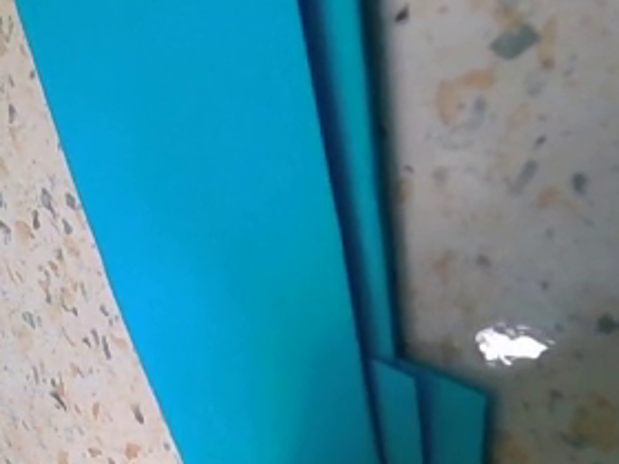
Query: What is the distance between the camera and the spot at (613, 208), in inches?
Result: about 2.2 inches
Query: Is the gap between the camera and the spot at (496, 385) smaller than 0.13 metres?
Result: yes
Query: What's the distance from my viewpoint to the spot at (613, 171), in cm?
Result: about 5.5 centimetres
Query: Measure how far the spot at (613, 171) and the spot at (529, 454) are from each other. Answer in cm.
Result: about 2.2 centimetres
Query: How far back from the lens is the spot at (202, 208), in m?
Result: about 0.081 metres
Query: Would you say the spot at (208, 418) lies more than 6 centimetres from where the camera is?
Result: yes
